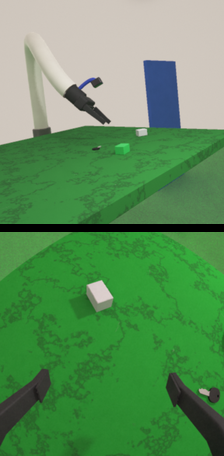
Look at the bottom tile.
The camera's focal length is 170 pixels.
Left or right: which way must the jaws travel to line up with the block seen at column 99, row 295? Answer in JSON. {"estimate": "left"}
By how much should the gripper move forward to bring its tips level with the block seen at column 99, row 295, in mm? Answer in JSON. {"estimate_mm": 100}
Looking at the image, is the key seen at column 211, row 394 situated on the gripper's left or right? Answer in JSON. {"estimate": "right"}
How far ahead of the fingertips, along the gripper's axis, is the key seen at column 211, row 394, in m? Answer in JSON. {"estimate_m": 0.040}
